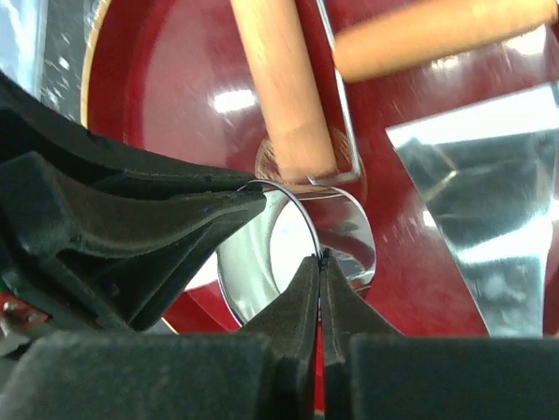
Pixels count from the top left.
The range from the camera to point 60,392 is 3.3 cm.
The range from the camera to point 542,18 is 14.1 cm.
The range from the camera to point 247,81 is 24.1 cm.
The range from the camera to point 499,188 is 18.8 cm.
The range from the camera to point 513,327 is 18.4 cm.
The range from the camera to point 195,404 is 3.2 cm.
